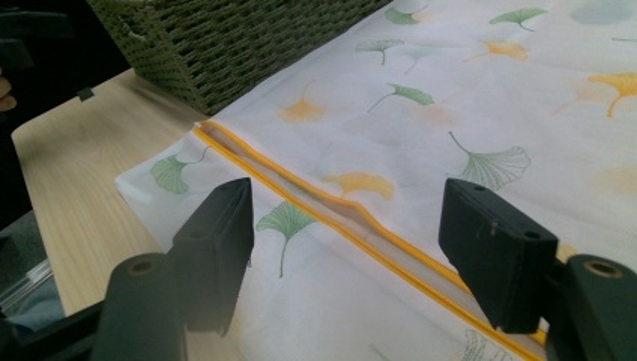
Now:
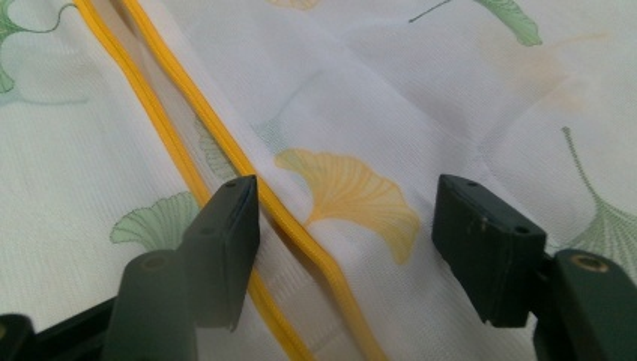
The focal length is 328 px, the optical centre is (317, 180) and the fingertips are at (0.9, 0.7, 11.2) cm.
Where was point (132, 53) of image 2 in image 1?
[243, 159]
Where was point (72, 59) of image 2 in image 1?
[213, 168]
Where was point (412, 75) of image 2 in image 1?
[375, 133]
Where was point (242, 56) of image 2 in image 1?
[292, 147]
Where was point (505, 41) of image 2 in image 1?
[414, 106]
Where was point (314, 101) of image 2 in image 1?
[332, 156]
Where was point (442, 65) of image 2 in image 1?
[388, 124]
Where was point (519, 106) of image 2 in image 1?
[427, 129]
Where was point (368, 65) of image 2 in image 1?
[353, 134]
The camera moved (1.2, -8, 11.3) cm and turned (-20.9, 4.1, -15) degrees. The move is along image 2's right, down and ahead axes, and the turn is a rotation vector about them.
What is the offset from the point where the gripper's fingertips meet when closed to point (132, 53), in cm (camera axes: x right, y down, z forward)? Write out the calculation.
In image 1: (243, 159)
Lens distortion: small
Corrected for the turn = (243, 159) rotated by (20.9, -4.1, 15) degrees = (234, 4)
Shift in x = 234 - 132 = 102 px
Pixels from centre = 234 - 317 = -83 px
Depth = (focal length · move right - pixels from centre · move ahead) / shift = (328 · 1.2 - (-83) · 11.3) / 102 = (393.6 - (-937.9)) / 102 = 1331.5 / 102 = 13.1 cm
Right of the camera = (x - centre x) · depth / focal length = (132 - 317) · 13.1 / 328 = -7.4 cm
Down from the camera = (y - centre y) · depth / focal length = (53 - 180) · 13.1 / 328 = -5.1 cm
Offset = (right, down, depth) - fingertips = (-7.4, -5.1, 13.1) - (0.9, 0.7, 11.2) = (-8.3, -5.8, 1.9) cm
Is that point where the fingertips would close? no
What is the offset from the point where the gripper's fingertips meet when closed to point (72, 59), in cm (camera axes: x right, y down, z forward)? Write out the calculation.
In image 1: (213, 168)
Lens distortion: small
Corrected for the turn = (213, 168) rotated by (20.9, -4.1, 15) degrees = (199, 5)
Shift in x = 199 - 72 = 127 px
Pixels from centre = 199 - 317 = -118 px
Depth = (focal length · move right - pixels from centre · move ahead) / shift = (328 · 1.2 - (-118) · 11.3) / 127 = (393.6 - (-1333.4)) / 127 = 1727 / 127 = 13.6 cm
Right of the camera = (x - centre x) · depth / focal length = (72 - 317) · 13.6 / 328 = -10.2 cm
Down from the camera = (y - centre y) · depth / focal length = (59 - 180) · 13.6 / 328 = -5.0 cm
Offset = (right, down, depth) - fingertips = (-10.2, -5.0, 13.6) - (0.9, 0.7, 11.2) = (-11.1, -5.7, 2.4) cm
Is that point where the fingertips would close? no
